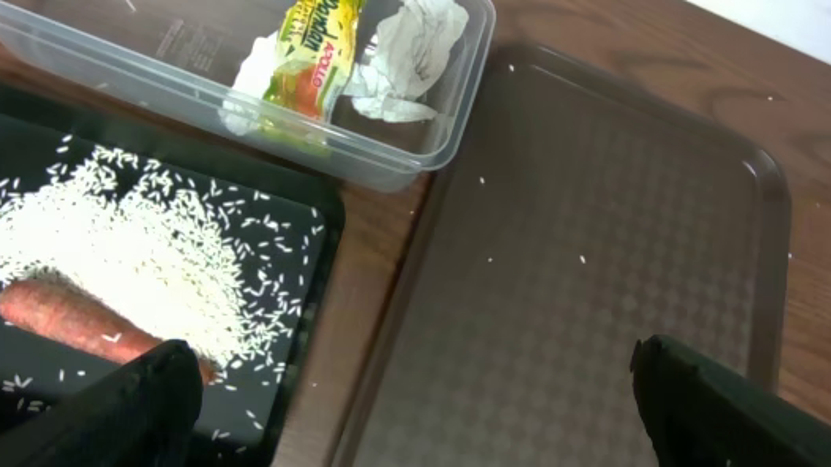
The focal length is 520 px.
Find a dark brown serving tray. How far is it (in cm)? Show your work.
Location: (604, 232)
Endpoints: (412, 246), (775, 378)
Span in pixels = √((775 - 412)² + (378 - 246)²) = 386 px
Real span ≈ 30.5 cm
Depth = focal length × real span / span in pixels = 520 × 30.5 / 386 = 41.1 cm
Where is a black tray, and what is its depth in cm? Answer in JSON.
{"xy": [21, 122], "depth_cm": 34.4}
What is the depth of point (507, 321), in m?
0.372
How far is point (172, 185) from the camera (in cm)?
35.2
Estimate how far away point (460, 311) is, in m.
0.367
